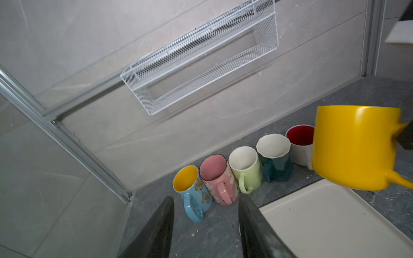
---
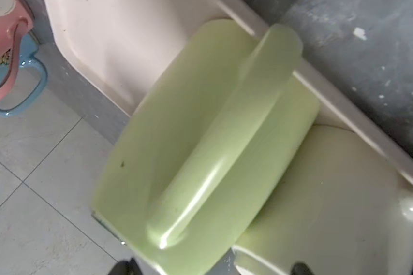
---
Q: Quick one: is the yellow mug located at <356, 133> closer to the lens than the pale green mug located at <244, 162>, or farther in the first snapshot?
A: closer
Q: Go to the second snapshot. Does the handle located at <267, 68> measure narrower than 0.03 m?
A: yes
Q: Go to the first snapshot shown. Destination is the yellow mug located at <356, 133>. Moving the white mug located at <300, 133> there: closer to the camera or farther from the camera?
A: closer
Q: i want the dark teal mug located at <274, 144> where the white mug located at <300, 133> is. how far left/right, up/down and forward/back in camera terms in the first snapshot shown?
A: right 0.095 m, up 0.026 m, forward 0.033 m
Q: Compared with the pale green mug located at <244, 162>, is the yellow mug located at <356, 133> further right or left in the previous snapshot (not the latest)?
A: right
